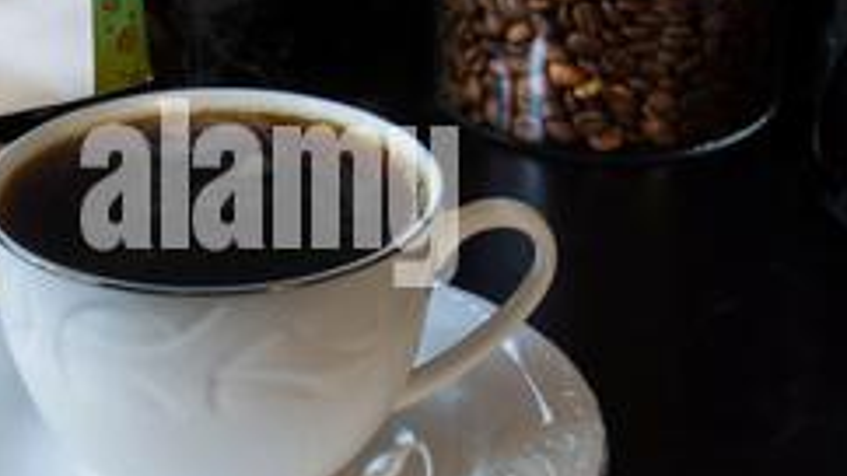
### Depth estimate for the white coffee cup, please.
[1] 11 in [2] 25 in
[2] 25 in

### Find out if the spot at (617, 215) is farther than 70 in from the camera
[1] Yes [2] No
[2] No

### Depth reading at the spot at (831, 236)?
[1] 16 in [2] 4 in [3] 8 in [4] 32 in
[4] 32 in

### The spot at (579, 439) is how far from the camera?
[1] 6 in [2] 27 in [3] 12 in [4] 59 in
[2] 27 in

